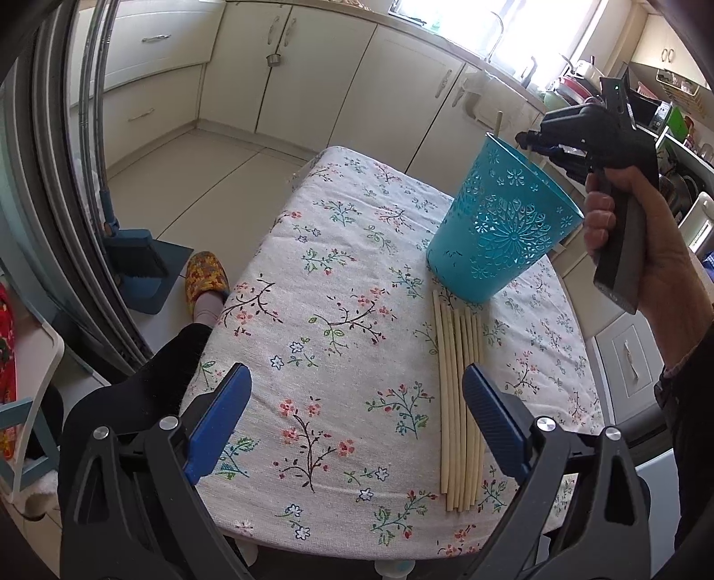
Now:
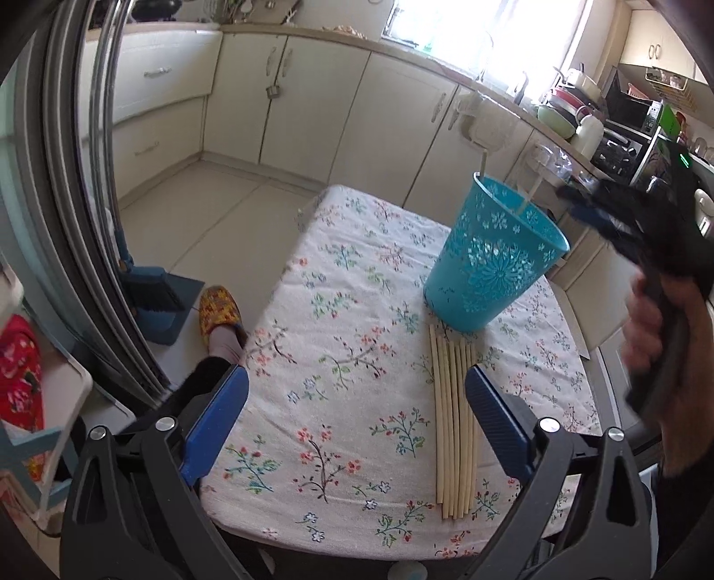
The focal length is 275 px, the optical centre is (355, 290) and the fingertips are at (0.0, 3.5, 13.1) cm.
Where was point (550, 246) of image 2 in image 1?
[569, 210]
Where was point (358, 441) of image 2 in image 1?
[352, 417]
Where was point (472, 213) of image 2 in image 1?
[485, 169]
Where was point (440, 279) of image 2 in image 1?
[446, 241]
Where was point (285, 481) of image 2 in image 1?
[263, 464]
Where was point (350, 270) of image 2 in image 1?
[347, 227]
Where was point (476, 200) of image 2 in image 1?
[490, 155]
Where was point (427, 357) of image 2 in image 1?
[430, 325]
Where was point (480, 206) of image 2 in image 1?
[495, 162]
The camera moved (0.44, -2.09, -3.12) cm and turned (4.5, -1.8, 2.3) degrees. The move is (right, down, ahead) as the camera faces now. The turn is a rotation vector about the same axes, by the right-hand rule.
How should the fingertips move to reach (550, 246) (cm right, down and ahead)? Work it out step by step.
Same point in image 1: (569, 210)
Lens distortion: too large to triangulate
Depth by eye ≈ 20.6 cm
Right of the camera ≈ 18.1 cm
Down from the camera ≈ -4.1 cm
From the fingertips = (right, down, depth) - fingertips = (18.1, -4.1, 20.6) - (0.0, 3.5, 13.1) = (18.1, -7.6, 7.5) cm
If I closed now, would that point be between the fingertips? no
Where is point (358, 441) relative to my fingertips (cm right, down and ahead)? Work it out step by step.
Same point in image 1: (352, 417)
Lens distortion: too large to triangulate
Depth by eye ≈ 19.0 cm
Right of the camera ≈ 0.2 cm
Down from the camera ≈ 11.7 cm
From the fingertips = (right, down, depth) - fingertips = (0.2, 11.7, 19.0) - (0.0, 3.5, 13.1) = (0.2, 8.2, 5.9) cm
If I closed now, would that point be between the fingertips? no
